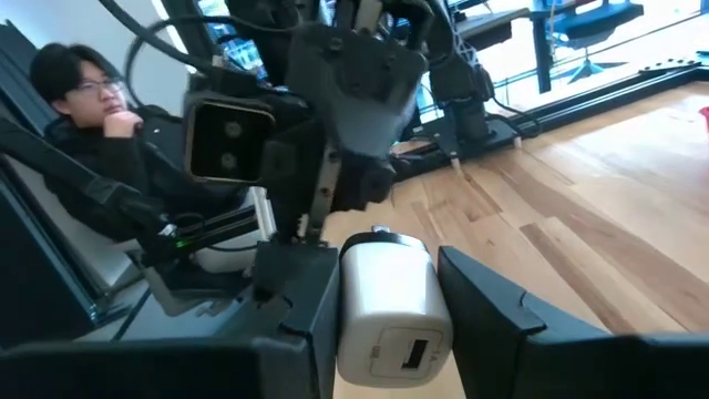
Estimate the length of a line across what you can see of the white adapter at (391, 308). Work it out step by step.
True size ≈ 2.6 cm
Opposite edges: (343, 307), (447, 310)
Apparent size = √((447 - 343)² + (310 - 307)²) = 104 px
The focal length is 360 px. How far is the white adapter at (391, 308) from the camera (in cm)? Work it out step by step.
Distance from the camera = focal length × true size / apparent size = 360 × 2.6 / 104 = 9.0 cm
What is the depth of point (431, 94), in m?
0.576
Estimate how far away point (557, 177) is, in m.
0.480
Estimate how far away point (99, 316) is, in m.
2.294
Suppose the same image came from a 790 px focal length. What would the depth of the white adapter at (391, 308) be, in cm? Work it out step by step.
Distance from the camera = focal length × true size / apparent size = 790 × 2.6 / 104 = 19.8 cm
